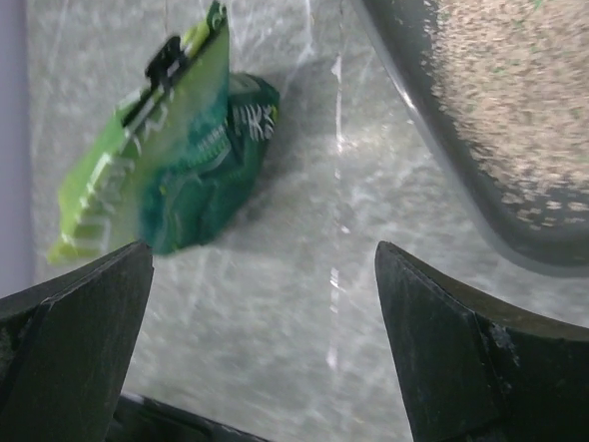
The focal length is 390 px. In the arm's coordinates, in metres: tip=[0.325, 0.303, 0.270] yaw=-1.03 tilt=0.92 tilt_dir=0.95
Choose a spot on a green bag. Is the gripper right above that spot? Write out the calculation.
Green bag: at (171, 168)
Going straight down, the gripper lands at: (397, 207)
Gap right in the image ≈ -0.157 m
Gap up in the image ≈ 0.035 m
Image right, in the arm's axes = (cos(yaw), sin(yaw)) = (cos(-1.03), sin(-1.03)) = (0.515, -0.857)
Image up, in the arm's axes = (-sin(yaw), cos(yaw)) = (0.857, 0.515)
Move = gap right × image right + gap up × image up = -0.157 × (0.515, -0.857) + 0.035 × (0.857, 0.515) = (-0.051, 0.153) m
Target = tip + move = (0.325, 0.303) + (-0.051, 0.153) = (0.274, 0.456) m
Distance to move = √((-0.051)² + 0.153²) = 0.161 m
Lined up (within 0.02 m)? 0.161 ≥ 0.02, so no
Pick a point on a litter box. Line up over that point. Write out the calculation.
Litter box: at (547, 244)
Going straight down, the gripper lands at: (397, 207)
Gap right in the image ≈ 0.121 m
Gap up in the image ≈ -0.027 m
Image right, in the arm's axes = (cos(yaw), sin(yaw)) = (cos(-1.03), sin(-1.03)) = (0.515, -0.857)
Image up, in the arm's axes = (-sin(yaw), cos(yaw)) = (0.857, 0.515)
Move = gap right × image right + gap up × image up = 0.121 × (0.515, -0.857) + (-0.027) × (0.857, 0.515) = (0.039, -0.118) m
Target = tip + move = (0.325, 0.303) + (0.039, -0.118) = (0.364, 0.185) m
Distance to move = √(0.039² + (-0.118)²) = 0.124 m
Lined up before the move (within 0.02 m)? 0.124 ≥ 0.02, so no
